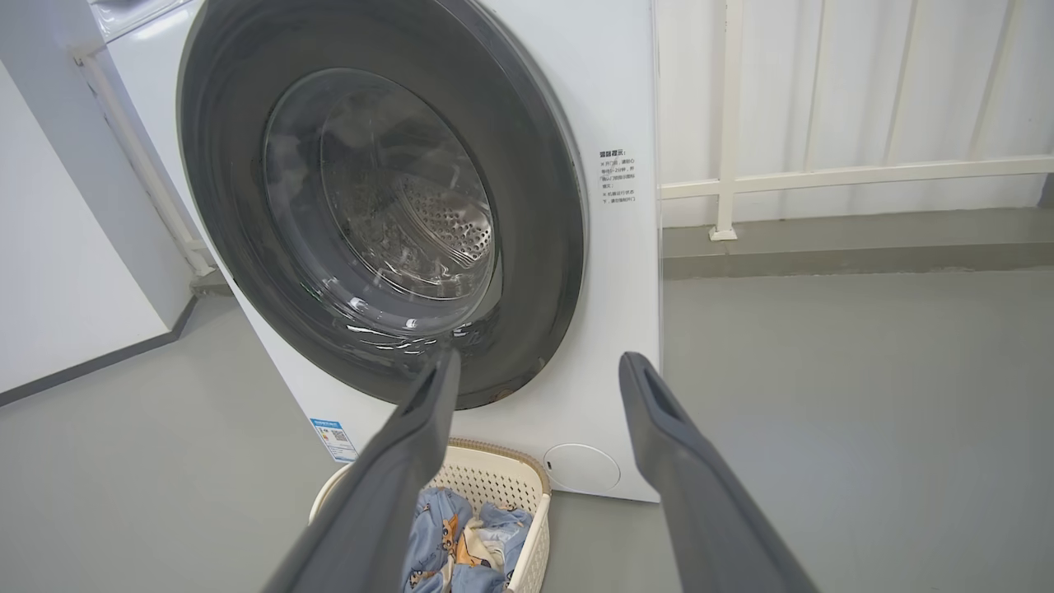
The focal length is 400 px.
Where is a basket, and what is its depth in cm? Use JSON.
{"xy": [488, 472], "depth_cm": 55.8}
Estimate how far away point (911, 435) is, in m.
0.580
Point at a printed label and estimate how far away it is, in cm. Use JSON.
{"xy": [616, 161], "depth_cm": 33.9}
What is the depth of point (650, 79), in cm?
30.4
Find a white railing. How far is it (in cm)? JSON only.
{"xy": [729, 184], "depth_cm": 103.5}
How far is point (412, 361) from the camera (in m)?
0.494
